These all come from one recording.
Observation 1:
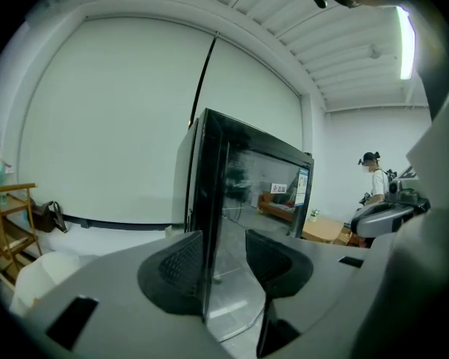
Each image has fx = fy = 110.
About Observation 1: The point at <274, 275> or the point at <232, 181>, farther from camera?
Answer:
point at <232, 181>
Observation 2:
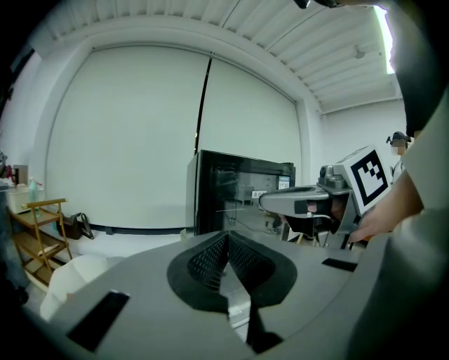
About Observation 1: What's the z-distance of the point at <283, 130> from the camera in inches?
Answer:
52.2
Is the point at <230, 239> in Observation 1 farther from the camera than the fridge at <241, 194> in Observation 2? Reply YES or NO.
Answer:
NO
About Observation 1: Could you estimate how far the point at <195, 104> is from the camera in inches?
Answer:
31.2
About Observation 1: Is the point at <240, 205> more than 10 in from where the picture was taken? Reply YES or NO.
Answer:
NO
